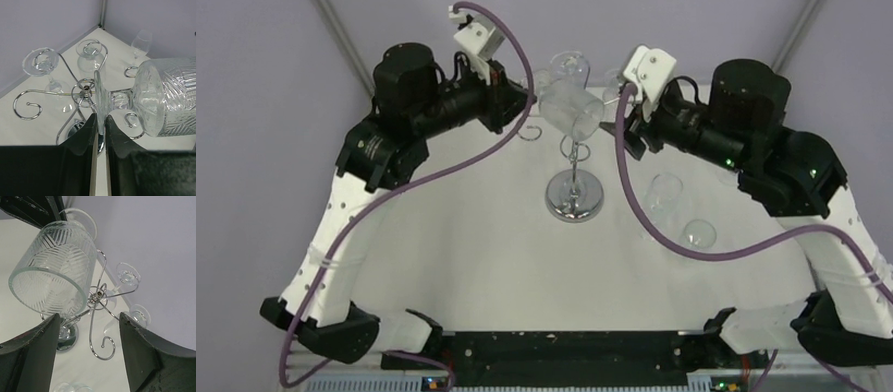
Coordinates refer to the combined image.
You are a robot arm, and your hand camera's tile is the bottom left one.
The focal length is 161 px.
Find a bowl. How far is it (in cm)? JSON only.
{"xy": [53, 265], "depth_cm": 12.2}
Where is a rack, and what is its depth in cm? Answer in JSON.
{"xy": [96, 296], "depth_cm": 33.5}
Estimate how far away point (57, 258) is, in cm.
12.5
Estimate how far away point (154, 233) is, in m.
0.611
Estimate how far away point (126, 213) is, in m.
0.670
